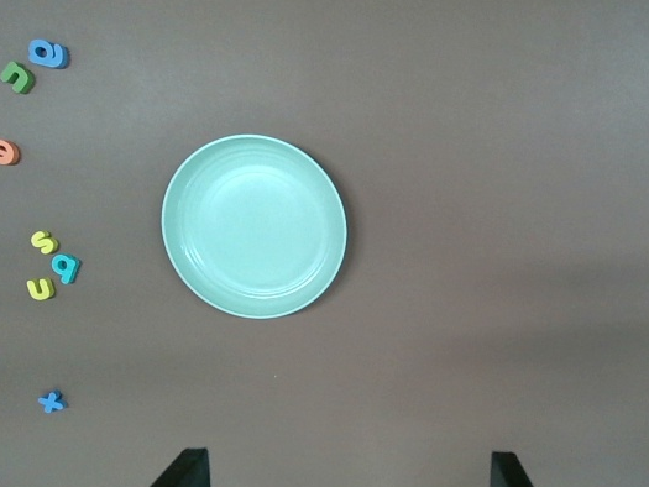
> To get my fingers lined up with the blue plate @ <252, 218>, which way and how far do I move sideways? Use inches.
I'd say 5.3 in to the left.
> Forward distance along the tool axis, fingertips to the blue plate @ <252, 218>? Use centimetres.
About 38.2 cm, forward only.
